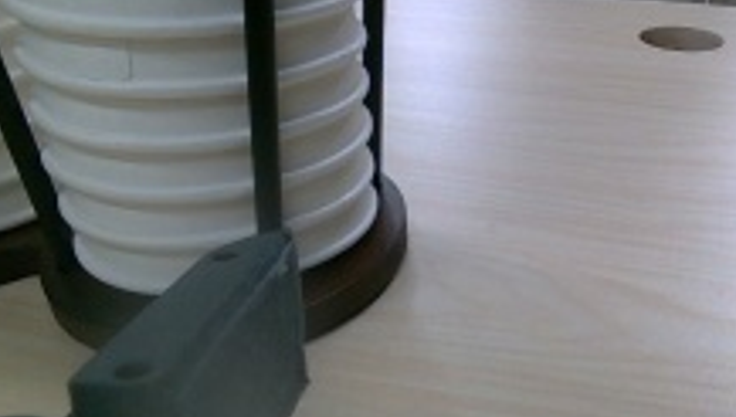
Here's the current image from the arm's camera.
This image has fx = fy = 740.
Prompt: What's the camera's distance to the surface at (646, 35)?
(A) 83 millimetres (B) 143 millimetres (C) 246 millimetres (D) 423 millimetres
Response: D

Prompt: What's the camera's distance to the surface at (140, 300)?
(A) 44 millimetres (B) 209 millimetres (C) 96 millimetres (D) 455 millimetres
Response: B

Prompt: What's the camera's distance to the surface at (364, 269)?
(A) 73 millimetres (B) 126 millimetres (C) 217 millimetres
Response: C

